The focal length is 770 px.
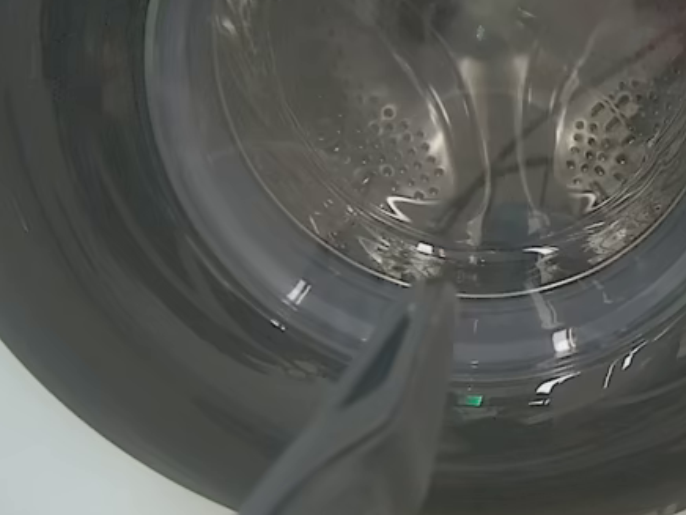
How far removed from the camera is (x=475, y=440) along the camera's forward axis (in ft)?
1.41

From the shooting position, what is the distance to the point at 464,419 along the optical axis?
431 millimetres

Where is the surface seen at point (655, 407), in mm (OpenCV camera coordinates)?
(162, 83, 396)

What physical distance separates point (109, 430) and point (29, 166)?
142 millimetres

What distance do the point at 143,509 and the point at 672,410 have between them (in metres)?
0.31

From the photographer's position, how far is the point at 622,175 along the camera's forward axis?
1.310 feet

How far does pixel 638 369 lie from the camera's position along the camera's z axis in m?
0.41

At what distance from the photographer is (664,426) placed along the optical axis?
0.39 m

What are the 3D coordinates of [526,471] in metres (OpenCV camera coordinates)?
(0.097, 0.117, 0.423)

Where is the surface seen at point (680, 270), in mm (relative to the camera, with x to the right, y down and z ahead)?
(184, 11, 405)

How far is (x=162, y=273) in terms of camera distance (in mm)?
413

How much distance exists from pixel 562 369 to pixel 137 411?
216 millimetres

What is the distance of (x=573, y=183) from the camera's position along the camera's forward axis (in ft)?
1.35

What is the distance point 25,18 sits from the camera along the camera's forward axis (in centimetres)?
35.9

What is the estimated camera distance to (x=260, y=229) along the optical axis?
0.45 metres

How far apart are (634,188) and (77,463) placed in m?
0.35

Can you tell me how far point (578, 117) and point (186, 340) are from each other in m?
0.22

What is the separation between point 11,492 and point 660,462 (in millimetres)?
370
